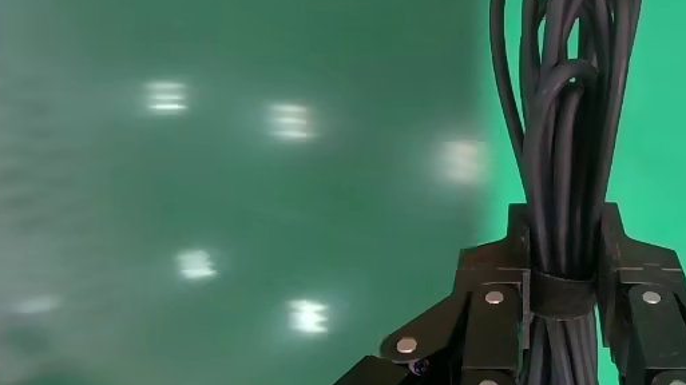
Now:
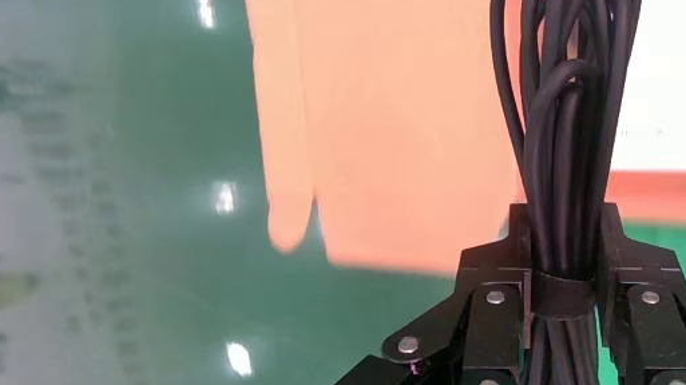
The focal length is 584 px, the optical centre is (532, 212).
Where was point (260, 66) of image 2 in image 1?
out of view
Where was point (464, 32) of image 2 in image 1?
out of view
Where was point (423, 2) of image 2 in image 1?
out of view
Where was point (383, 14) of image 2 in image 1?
out of view
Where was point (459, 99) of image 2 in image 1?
out of view
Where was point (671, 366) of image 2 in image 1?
on the gripper
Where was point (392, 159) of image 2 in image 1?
out of view
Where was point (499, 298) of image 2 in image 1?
on the gripper
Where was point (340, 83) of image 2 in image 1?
out of view
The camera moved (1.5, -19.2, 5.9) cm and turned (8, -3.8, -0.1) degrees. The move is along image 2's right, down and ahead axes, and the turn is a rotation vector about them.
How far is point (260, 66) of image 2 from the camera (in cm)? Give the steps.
Match in image 1: out of view, so can't triangulate
Estimated depth ≈ 42.4 cm
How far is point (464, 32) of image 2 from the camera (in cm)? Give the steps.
Match in image 1: out of view, so can't triangulate
Estimated depth ≈ 33.0 cm
